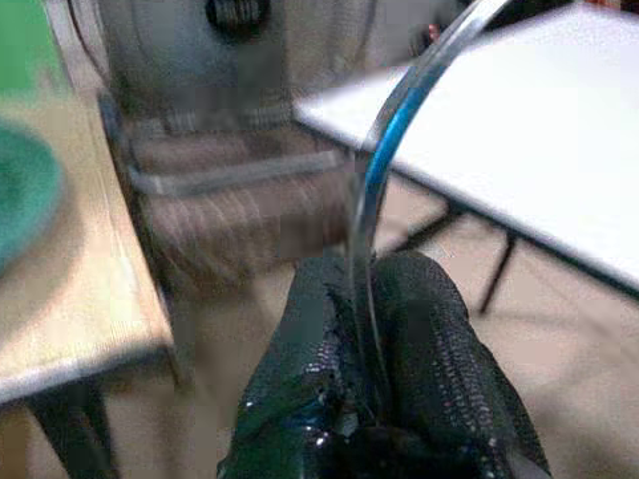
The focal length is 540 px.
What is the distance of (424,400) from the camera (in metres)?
0.063

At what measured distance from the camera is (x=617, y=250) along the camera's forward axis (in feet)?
1.294

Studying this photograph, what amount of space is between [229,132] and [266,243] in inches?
9.88

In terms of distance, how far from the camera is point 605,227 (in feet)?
1.366

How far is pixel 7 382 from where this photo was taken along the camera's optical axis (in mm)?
278

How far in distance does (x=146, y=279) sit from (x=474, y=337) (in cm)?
29.5

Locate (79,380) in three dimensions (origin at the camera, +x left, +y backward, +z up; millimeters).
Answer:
(133, -297, -78)

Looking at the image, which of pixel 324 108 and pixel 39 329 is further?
pixel 324 108

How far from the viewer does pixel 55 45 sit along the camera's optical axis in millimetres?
504

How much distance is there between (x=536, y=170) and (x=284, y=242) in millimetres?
498

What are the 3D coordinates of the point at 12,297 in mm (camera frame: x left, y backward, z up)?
(182, -318, -35)

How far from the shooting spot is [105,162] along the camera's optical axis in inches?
17.41

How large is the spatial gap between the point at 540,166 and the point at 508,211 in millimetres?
91

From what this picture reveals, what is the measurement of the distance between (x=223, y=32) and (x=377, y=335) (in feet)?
2.651

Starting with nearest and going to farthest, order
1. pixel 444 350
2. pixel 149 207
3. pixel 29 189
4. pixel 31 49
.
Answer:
pixel 444 350 < pixel 29 189 < pixel 31 49 < pixel 149 207

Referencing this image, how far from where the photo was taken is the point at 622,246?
39.9 cm

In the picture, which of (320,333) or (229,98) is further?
(229,98)

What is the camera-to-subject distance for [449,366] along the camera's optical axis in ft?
0.215

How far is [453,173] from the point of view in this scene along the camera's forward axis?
18.48 inches

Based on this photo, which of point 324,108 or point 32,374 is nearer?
point 32,374

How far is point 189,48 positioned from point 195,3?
2.58 inches

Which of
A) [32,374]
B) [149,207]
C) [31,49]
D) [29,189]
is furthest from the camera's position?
[149,207]

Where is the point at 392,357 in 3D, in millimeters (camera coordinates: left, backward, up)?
(-9, -70, -15)
